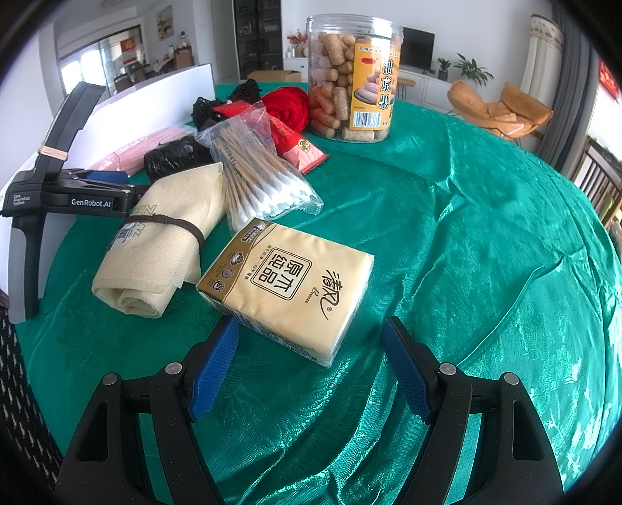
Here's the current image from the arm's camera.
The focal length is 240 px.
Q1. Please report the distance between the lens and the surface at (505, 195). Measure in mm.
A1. 196 millimetres

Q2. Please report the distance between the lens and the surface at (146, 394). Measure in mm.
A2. 58 millimetres

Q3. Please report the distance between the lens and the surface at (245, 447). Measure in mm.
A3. 78 millimetres

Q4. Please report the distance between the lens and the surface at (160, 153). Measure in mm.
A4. 189 millimetres

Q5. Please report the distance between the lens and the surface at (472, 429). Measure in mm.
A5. 75 millimetres

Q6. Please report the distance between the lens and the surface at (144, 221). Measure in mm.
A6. 120 millimetres

